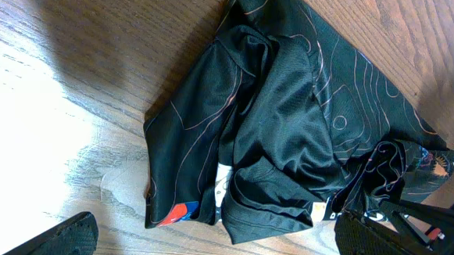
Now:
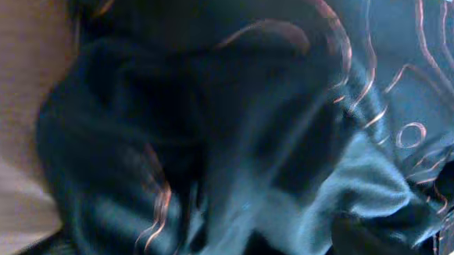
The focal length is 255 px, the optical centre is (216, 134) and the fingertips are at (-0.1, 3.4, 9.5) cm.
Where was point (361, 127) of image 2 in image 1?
[318, 104]
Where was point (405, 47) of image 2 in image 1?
[345, 76]
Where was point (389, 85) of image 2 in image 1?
[335, 91]
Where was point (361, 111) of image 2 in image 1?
[320, 97]
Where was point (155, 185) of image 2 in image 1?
[233, 88]
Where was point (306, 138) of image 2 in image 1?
[296, 96]
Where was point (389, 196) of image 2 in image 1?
[323, 154]
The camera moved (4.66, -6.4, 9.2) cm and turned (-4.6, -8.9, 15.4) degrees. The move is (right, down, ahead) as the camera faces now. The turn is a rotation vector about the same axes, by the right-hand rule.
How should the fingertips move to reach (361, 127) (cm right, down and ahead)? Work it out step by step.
Match in image 1: (318, 104)
Lens distortion: small
Without the rotation = (318, 104) rotated by (4.6, 8.9, -15.4) degrees = (353, 46)
Disparity in y = 46 - 127 = -81 px
Pixels from centre = 46 - 134 = -88 px
Depth = (focal length · move down - pixels from centre · move ahead) / disparity = (255 · (-6.4) - (-88) · 9.2) / (-81) = (-1632 - (-809.6)) / (-81) = -822.4 / (-81) = 10.2 cm
Right of the camera = (x - centre x) · depth / focal length = (361 - 216) · 10.2 / 255 = 5.8 cm
Down from the camera = (y - centre y) · depth / focal length = (127 - 134) · 10.2 / 255 = -0.3 cm
Offset = (right, down, depth) - fingertips = (5.8, -0.3, 10.2) - (-0.1, 3.4, 9.5) = (5.9, -3.7, 0.7) cm
Between the fingers? no
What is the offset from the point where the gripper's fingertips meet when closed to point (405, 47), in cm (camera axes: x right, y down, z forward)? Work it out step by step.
Match in image 1: (345, 76)
Lens distortion: small
Without the rotation = (345, 76) rotated by (4.6, 8.9, -15.4) degrees = (377, 5)
Disparity in y = 5 - 47 = -42 px
Pixels from centre = 5 - 134 = -129 px
Depth = (focal length · move down - pixels from centre · move ahead) / disparity = (255 · (-6.4) - (-129) · 9.2) / (-42) = (-1632 - (-1186.8)) / (-42) = -445.2 / (-42) = 10.6 cm
Right of the camera = (x - centre x) · depth / focal length = (405 - 216) · 10.6 / 255 = 7.9 cm
Down from the camera = (y - centre y) · depth / focal length = (47 - 134) · 10.6 / 255 = -3.6 cm
Offset = (right, down, depth) - fingertips = (7.9, -3.6, 10.6) - (-0.1, 3.4, 9.5) = (8.0, -7.0, 1.1) cm
Between the fingers? no
